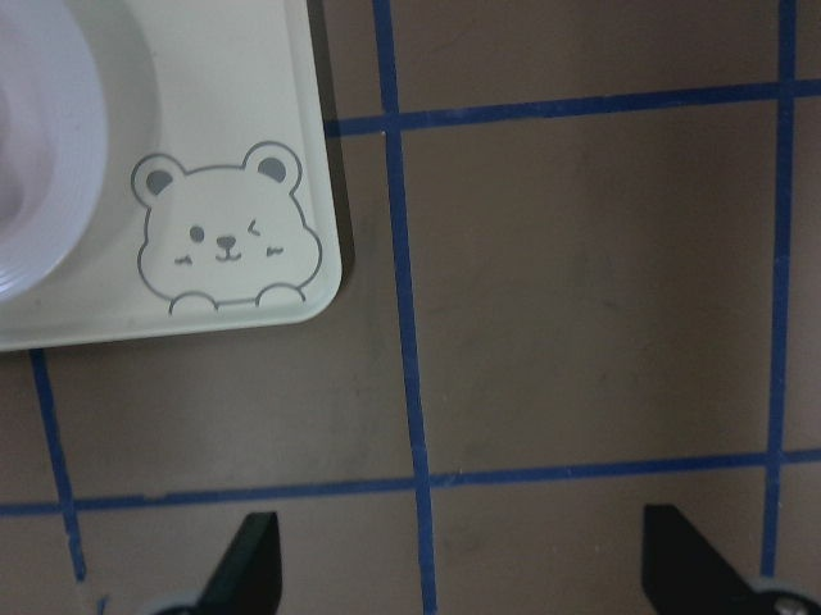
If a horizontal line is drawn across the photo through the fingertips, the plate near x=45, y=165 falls above it.
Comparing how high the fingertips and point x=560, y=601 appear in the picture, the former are higher.
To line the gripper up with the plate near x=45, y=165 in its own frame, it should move 9.3 in to the left and 5.0 in up.
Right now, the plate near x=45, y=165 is 13.5 in from the gripper tips.
